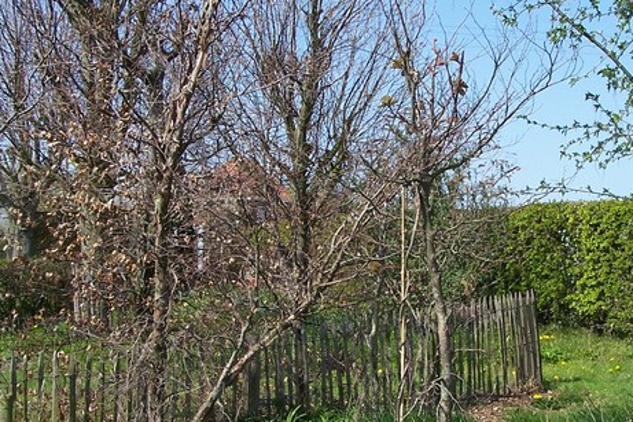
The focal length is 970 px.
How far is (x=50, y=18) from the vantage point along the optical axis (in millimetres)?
13020

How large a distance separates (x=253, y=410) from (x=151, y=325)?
42.7 inches

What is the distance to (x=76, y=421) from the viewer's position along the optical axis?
6354 mm

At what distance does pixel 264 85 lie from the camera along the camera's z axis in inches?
296

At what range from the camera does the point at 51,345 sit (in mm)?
11398

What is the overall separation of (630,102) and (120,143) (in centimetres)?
375

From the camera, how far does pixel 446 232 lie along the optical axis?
877 centimetres

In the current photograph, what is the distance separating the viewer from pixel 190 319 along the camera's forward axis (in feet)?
23.1

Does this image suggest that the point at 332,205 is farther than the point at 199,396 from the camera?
Yes

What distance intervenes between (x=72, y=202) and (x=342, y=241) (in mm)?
3213

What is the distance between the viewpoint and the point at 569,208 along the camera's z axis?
14075mm

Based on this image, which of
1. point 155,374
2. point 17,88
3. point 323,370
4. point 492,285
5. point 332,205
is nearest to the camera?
point 155,374

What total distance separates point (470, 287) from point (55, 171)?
17.8 ft

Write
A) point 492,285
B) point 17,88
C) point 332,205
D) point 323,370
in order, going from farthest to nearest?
point 492,285
point 17,88
point 332,205
point 323,370

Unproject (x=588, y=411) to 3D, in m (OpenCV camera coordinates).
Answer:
(1.65, 1.22, 5.75)

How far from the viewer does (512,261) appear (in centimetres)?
1488

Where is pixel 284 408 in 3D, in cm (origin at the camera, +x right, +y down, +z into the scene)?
(-23, 148, 722)

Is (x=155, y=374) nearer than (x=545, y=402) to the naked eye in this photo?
Yes

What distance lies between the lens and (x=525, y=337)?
32.2 feet

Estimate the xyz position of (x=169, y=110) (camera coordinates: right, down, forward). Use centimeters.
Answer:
(-94, -65, 636)

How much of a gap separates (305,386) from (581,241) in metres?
7.58

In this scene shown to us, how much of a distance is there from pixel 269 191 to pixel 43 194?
146 inches

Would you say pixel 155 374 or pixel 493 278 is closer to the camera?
pixel 155 374
